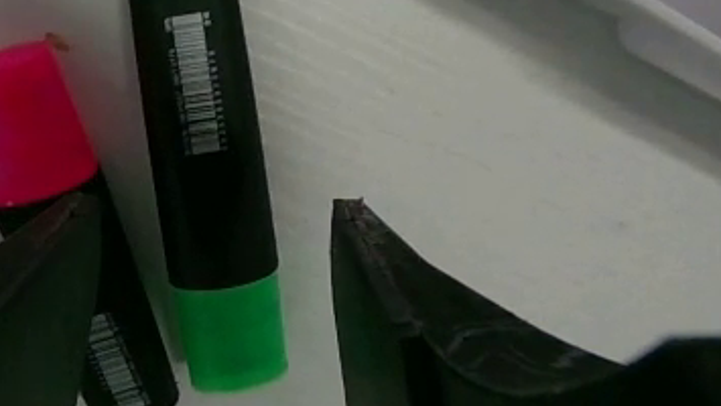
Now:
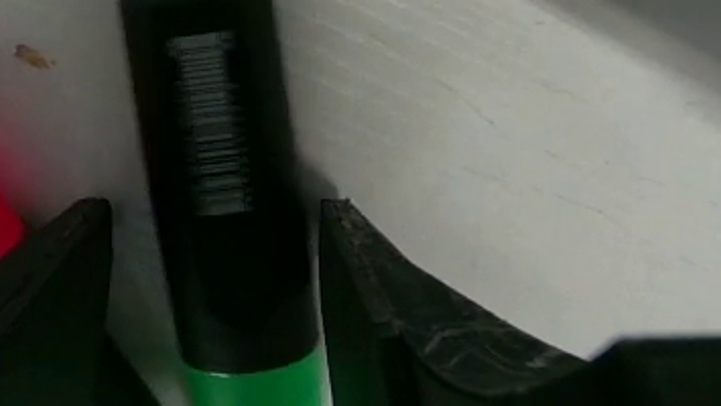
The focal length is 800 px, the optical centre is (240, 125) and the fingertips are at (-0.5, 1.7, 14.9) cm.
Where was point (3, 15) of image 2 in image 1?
[38, 7]
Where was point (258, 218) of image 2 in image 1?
[230, 156]
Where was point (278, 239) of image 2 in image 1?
[244, 175]
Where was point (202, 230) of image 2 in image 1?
[187, 168]
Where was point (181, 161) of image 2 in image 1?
[174, 111]
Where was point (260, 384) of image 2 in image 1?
[231, 300]
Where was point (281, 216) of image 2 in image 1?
[246, 157]
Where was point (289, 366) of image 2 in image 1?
[254, 283]
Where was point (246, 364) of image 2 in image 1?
[220, 280]
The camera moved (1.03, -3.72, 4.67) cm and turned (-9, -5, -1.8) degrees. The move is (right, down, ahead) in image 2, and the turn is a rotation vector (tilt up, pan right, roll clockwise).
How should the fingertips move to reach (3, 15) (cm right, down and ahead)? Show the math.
Match in image 1: (38, 7)
Lens distortion: small
With the camera's turn undone = (38, 7) rotated by (9, 5, 1.8) degrees = (111, -128)
Shift in y = -128 - 15 = -143 px
Pixels from centre = -128 - 125 = -253 px
Depth = (focal length * move down - pixels from centre * move ahead) / shift = (800 * (-3.72) - (-253) * 4.67) / (-143) = (-2976 - (-1181.51)) / (-143) = -1794.49 / (-143) = 12.5 cm
Right of the camera = (x - centre x) * depth / focal length = (3 - 240) * 12.5 / 800 = -3.7 cm
Down from the camera = (y - centre y) * depth / focal length = (15 - 125) * 12.5 / 800 = -1.7 cm
Offset = (right, down, depth) - fingertips = (-3.7, -1.7, 12.5) - (-0.5, 1.7, 14.9) = (-3.2, -3.4, -2.4) cm
Between the fingers? no
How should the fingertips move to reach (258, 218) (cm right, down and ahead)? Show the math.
Match in image 1: (230, 156)
Lens distortion: small
With the camera's turn undone = (230, 156) rotated by (9, 5, 1.8) degrees = (301, 31)
Shift in y = 31 - 218 = -187 px
Pixels from centre = 31 - 125 = -94 px
Depth = (focal length * move down - pixels from centre * move ahead) / shift = (800 * (-3.72) - (-94) * 4.67) / (-187) = (-2976 - (-438.98)) / (-187) = -2537.02 / (-187) = 13.6 cm
Right of the camera = (x - centre x) * depth / focal length = (258 - 240) * 13.6 / 800 = 0.3 cm
Down from the camera = (y - centre y) * depth / focal length = (218 - 125) * 13.6 / 800 = 1.6 cm
Offset = (right, down, depth) - fingertips = (0.3, 1.6, 13.6) - (-0.5, 1.7, 14.9) = (0.8, -0.1, -1.3) cm
Between the fingers? maybe
